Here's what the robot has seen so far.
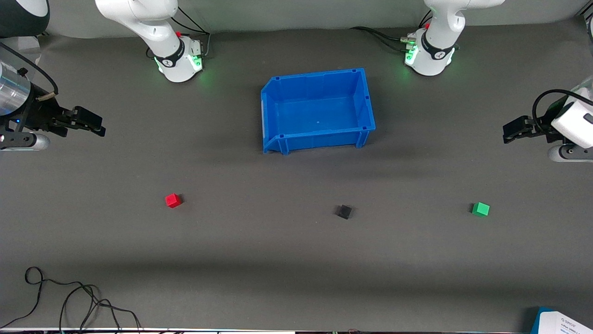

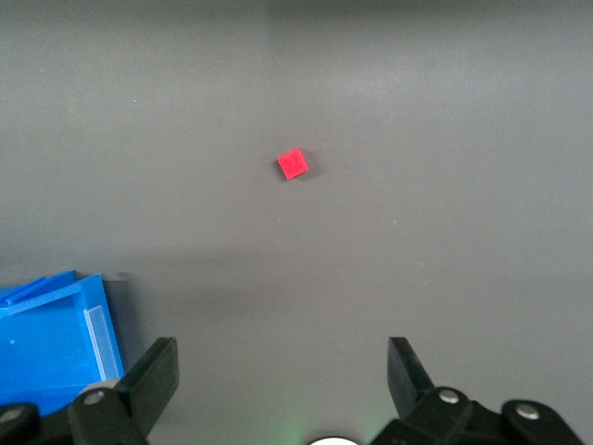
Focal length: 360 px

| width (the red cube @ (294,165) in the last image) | 4.0 centimeters. |
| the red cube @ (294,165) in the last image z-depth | 55.4 centimeters. |
